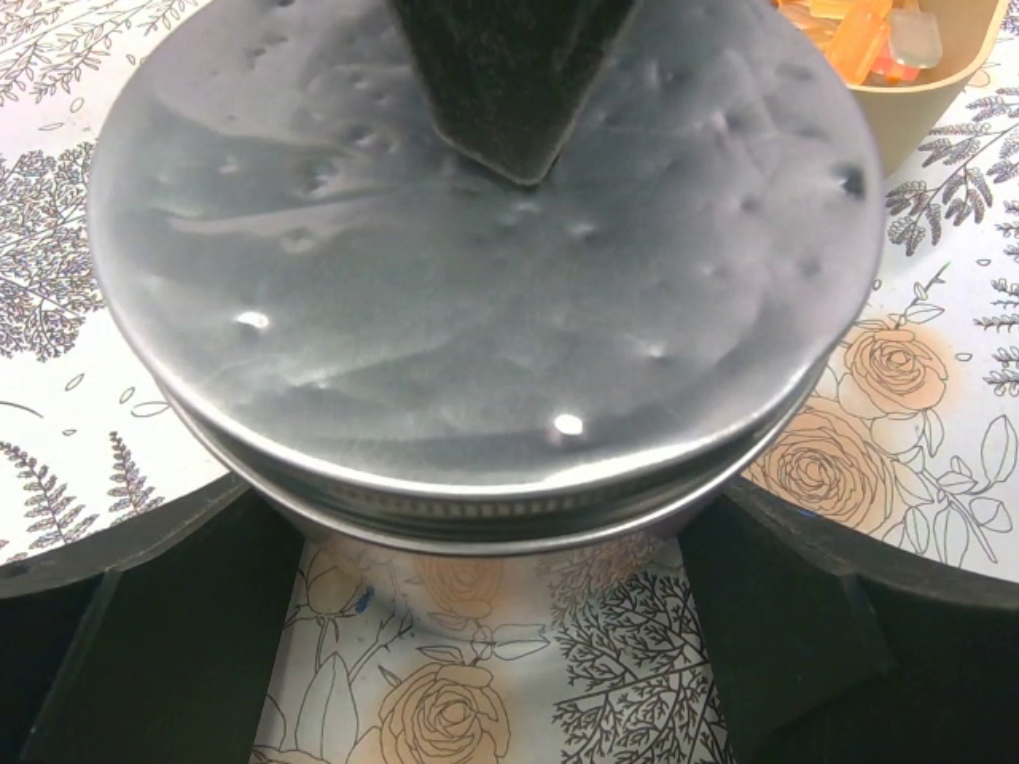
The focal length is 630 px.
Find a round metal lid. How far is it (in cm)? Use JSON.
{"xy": [387, 317], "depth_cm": 5.7}
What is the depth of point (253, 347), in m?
0.055
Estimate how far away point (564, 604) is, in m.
0.108
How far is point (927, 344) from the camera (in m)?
0.165
